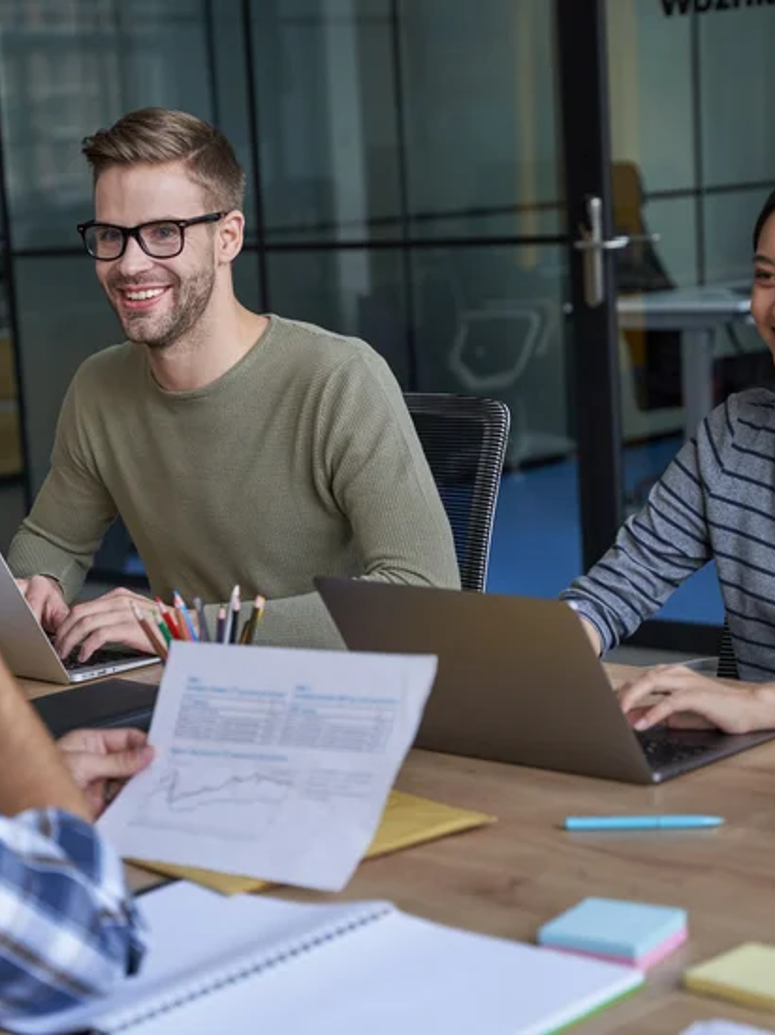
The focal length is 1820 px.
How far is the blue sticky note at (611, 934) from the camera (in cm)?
119.6
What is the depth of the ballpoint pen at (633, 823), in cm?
143.1
